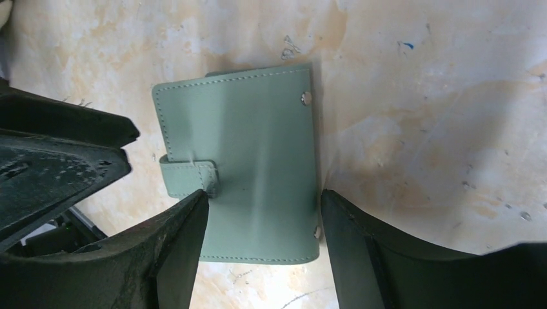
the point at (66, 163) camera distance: 11.3 centimeters
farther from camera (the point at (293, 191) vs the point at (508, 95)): the point at (293, 191)
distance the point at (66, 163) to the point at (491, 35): 16.7 centimeters
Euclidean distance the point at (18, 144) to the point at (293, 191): 11.6 centimeters
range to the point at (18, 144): 10.4 centimeters
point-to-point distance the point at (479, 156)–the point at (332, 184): 6.6 centimeters
